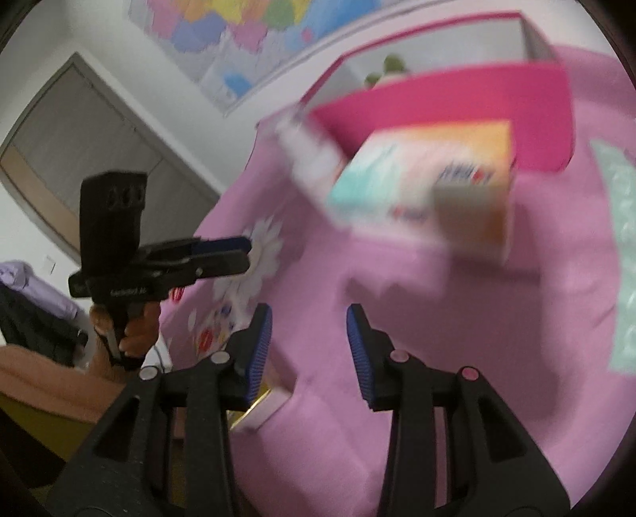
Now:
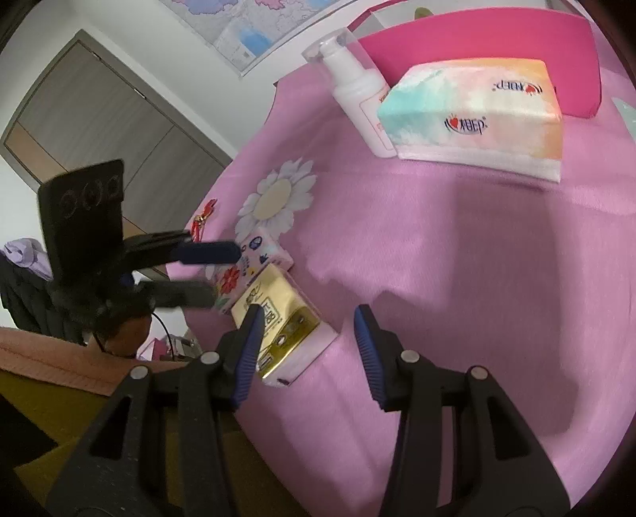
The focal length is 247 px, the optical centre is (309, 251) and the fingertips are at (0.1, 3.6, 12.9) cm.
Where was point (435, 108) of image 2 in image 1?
[378, 198]
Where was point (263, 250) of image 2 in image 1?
[232, 318]
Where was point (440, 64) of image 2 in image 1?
[395, 137]
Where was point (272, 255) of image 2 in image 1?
[239, 323]
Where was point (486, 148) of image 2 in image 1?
[431, 232]
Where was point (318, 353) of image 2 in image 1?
[275, 410]
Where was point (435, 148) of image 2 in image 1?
[384, 228]
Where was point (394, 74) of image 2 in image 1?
[354, 143]
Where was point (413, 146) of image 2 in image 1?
[363, 225]
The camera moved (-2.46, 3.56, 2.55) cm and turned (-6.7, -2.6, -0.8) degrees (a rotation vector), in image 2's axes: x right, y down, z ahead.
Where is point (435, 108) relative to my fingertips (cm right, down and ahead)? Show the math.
Same point in image 1: (378, 198)
Lens distortion: too large to triangulate
Depth ≈ 11.3 cm
Right of the camera ≈ 7.4 cm
Down from the camera ≈ -8.4 cm
From the fingertips = (right, down, depth) − fingertips = (7.4, -8.4, 11.3) − (0.1, 3.6, 12.9) = (7.3, -12.0, -1.6) cm
Between the fingers? no
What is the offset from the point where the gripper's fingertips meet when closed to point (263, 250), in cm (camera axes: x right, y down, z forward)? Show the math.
Same point in image 1: (232, 318)
Lens distortion: too large to triangulate
Depth ≈ 19.3 cm
Right of the camera = (x − centre x) × depth ÷ focal length = (263 − 309) × 19.3 ÷ 247 = -3.6 cm
Down from the camera = (y − centre y) × depth ÷ focal length = (250 − 251) × 19.3 ÷ 247 = -0.1 cm
From the fingertips = (right, down, depth) − fingertips = (-3.6, -0.1, 19.3) − (0.1, 3.6, 12.9) = (-3.7, -3.7, 6.4) cm
Between the fingers? no
